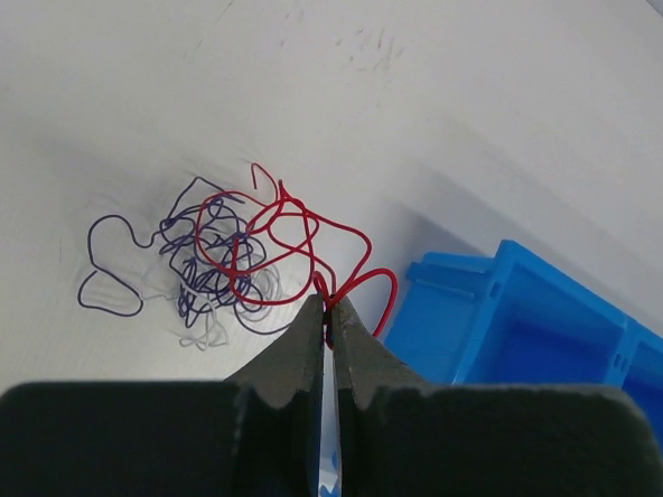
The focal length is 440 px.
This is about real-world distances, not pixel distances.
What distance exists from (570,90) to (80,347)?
20.03 inches

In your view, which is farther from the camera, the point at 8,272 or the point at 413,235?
the point at 413,235

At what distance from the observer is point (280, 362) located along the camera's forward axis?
0.087m

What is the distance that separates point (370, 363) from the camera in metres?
0.087

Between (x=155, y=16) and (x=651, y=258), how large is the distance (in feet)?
1.901

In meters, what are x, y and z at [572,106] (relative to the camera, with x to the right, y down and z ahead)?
(0.254, -0.149, 0.458)

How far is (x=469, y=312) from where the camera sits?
0.997 feet

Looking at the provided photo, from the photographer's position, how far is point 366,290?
0.384m

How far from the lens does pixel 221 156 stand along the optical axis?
332 millimetres

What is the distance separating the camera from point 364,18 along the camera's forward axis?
36.6cm

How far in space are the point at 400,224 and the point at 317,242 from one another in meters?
0.080

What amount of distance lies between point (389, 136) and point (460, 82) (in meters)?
0.092

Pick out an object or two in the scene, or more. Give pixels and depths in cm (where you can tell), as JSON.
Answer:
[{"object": "knot", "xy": [214, 260], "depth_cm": 33.3}, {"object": "red cable", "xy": [308, 230]}]

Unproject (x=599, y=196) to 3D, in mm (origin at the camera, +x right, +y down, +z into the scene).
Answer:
(297, -58, 482)

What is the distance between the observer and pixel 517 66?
16.84 inches

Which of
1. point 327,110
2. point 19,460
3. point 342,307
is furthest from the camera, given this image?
point 327,110

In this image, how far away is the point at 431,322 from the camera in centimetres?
34.0

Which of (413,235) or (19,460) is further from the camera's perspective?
(413,235)
